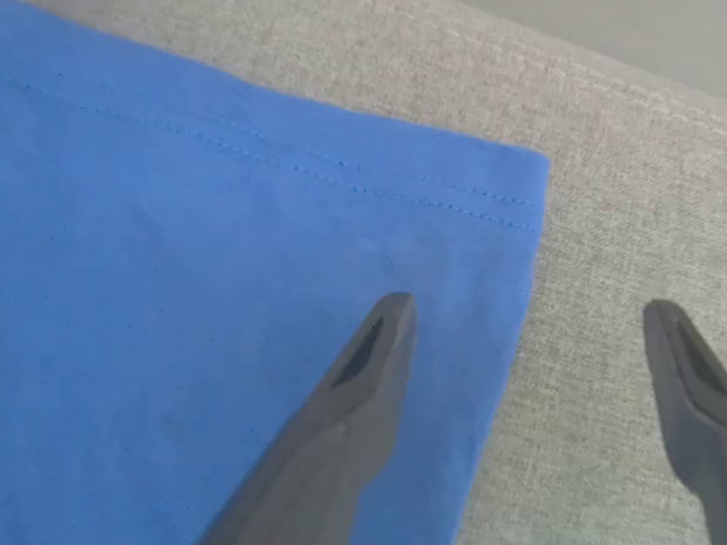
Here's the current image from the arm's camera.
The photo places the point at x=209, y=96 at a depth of 15.0 centimeters.
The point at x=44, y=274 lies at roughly 14.1 centimeters from the camera.
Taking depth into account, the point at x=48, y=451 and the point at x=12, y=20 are 10.0 centimeters apart.
